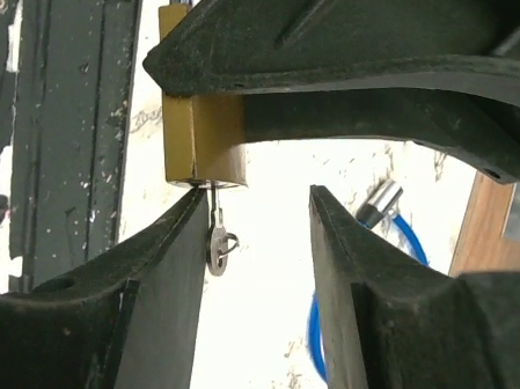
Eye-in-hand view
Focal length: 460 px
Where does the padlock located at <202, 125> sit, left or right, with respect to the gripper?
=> Left
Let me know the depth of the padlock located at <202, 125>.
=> About 126 mm
